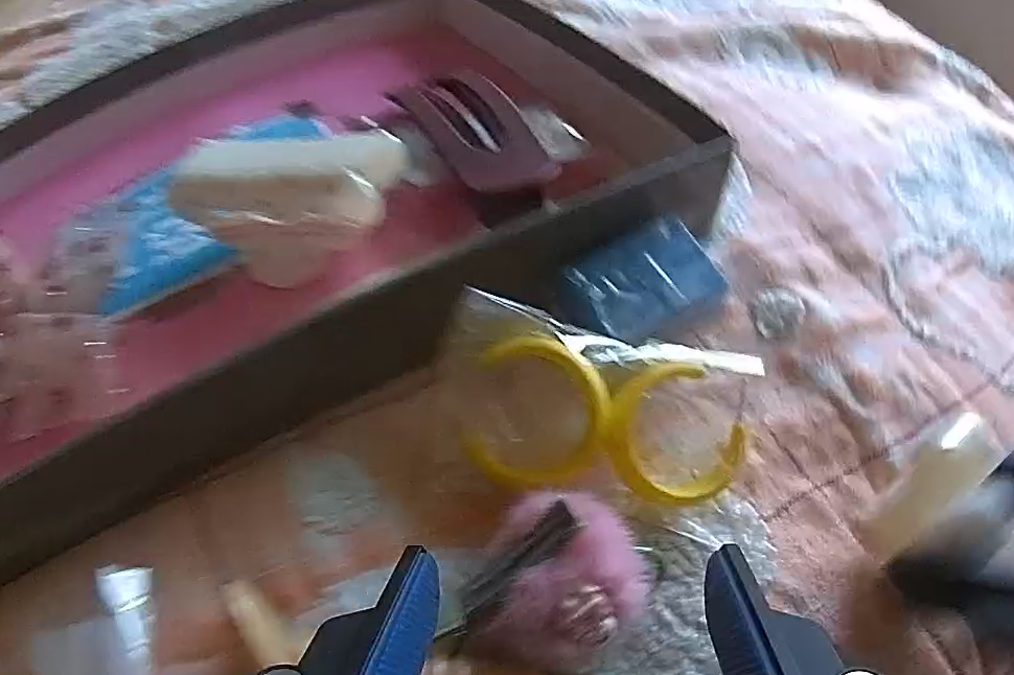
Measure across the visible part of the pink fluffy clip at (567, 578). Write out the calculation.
Physical size ≈ 3.8 cm
Edges: (543, 670), (590, 496)
Size in the image = √((590 − 543)² + (670 − 496)²) = 180 px
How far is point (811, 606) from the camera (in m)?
0.154
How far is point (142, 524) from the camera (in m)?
0.142
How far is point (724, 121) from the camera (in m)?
0.257
